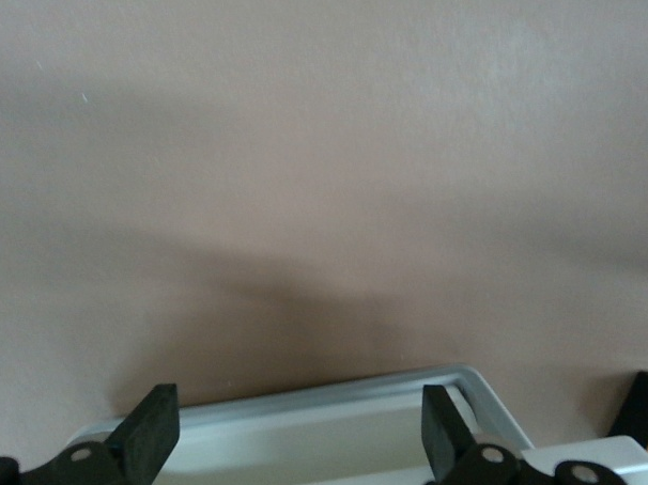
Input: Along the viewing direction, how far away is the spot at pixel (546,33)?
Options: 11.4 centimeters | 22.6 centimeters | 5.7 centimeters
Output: 22.6 centimeters
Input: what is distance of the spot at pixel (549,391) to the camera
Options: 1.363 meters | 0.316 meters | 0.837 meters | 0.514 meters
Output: 0.316 meters
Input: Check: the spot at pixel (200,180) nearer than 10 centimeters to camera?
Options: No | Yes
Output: No
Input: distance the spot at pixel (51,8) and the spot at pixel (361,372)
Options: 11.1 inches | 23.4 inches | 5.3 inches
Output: 11.1 inches
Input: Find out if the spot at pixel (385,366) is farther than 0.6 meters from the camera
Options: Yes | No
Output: No
